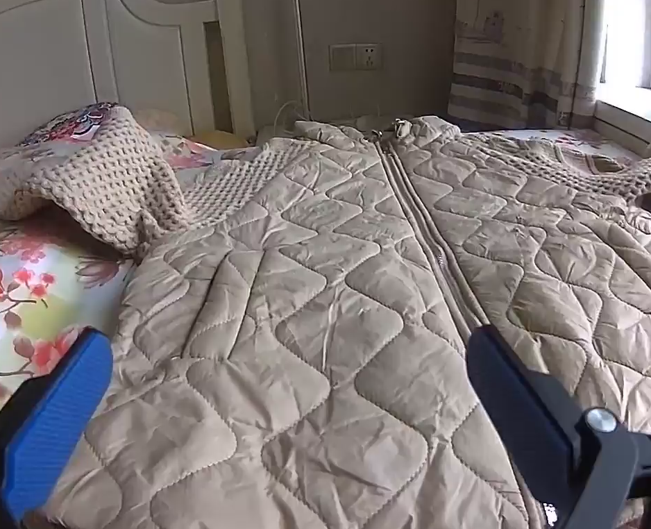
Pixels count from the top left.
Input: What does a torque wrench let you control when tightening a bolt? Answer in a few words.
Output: The tightening torque applied
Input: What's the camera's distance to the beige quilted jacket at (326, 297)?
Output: 31.9 centimeters
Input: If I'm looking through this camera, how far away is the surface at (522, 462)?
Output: 8.0 centimeters
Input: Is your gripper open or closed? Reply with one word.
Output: Open
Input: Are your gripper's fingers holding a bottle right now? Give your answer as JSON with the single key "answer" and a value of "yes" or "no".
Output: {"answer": "no"}
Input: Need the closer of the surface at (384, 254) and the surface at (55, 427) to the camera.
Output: The surface at (55, 427)
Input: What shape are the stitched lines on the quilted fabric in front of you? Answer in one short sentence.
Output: The stitched lines are wavy curves.
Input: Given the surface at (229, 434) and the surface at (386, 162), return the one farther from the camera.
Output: The surface at (386, 162)
